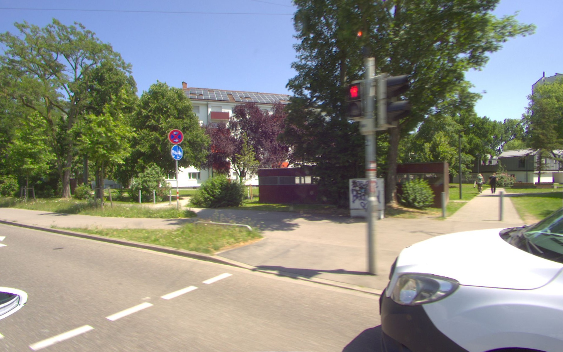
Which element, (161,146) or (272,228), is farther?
(161,146)

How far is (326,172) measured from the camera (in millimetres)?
12497

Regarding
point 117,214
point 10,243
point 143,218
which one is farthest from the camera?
point 117,214

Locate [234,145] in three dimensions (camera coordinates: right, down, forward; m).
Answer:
(-5.44, -3.94, 33.25)

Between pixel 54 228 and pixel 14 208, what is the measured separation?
1136 cm

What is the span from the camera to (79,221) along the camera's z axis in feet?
36.1

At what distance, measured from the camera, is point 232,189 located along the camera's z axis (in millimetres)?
16069

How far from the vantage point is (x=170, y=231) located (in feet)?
26.6

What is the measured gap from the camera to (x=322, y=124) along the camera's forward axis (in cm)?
1214

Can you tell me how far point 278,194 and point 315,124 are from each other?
744 cm

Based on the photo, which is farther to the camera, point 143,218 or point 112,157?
point 112,157

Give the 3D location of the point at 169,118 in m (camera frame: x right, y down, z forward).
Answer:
(-9.50, -5.10, 24.30)

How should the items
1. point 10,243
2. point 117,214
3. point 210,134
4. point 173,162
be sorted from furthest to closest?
point 210,134, point 173,162, point 117,214, point 10,243

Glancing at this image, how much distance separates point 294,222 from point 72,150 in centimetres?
2529

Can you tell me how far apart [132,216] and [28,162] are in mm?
12539

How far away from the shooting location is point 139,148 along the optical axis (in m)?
23.5

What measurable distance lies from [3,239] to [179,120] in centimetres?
1787

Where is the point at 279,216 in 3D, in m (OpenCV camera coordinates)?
(-0.09, 1.32, 11.28)

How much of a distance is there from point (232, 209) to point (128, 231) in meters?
6.22

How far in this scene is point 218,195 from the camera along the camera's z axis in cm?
1516

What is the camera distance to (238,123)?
104ft

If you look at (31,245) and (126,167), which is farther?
(126,167)

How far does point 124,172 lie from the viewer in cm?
2509
